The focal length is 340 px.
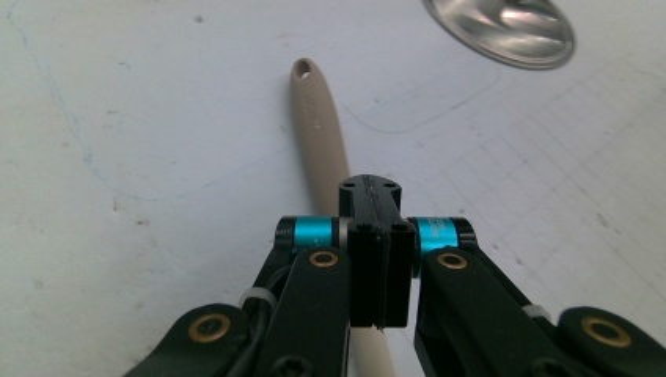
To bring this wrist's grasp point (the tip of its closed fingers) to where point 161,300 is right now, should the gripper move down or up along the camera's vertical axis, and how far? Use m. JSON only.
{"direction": "down", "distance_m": 0.038}

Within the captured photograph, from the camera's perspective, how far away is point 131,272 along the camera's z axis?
0.14m

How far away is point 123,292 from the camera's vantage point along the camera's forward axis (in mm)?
134

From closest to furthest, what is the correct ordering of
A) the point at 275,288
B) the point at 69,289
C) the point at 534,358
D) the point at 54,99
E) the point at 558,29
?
1. the point at 534,358
2. the point at 275,288
3. the point at 69,289
4. the point at 54,99
5. the point at 558,29

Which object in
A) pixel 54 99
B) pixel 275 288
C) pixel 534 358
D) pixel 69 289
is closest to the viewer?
pixel 534 358

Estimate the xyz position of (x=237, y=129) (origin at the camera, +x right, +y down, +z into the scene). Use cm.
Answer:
(-5.1, -3.2, 18.4)

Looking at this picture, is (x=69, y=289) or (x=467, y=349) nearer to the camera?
(x=467, y=349)

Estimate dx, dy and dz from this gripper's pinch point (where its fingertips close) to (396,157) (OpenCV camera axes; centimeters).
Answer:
(2.7, -2.5, 8.4)

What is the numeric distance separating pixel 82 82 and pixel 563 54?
13.81 inches

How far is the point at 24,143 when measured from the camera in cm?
15.5

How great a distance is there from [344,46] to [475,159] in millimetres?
117

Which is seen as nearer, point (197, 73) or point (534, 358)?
point (534, 358)

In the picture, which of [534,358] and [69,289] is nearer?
[534,358]

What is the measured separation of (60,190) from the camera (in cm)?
14.8

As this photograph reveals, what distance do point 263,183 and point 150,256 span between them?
0.196 feet

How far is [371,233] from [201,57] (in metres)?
0.18

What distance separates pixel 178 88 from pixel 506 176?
199 mm

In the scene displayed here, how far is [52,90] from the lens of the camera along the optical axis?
0.17 m

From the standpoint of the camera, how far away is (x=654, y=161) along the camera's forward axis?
0.806 feet

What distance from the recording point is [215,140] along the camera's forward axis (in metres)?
0.18

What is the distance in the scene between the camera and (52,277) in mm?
132

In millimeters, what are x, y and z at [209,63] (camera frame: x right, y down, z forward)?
(-74, -75, 203)

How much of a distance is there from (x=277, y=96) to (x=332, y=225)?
142mm

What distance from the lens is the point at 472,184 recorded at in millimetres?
199

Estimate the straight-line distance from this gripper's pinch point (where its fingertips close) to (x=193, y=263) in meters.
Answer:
0.08

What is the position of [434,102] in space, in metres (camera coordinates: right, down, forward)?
(0.068, -0.057, 0.227)

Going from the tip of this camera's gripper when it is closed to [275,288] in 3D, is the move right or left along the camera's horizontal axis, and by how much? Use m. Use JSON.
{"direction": "left", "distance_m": 0.021}
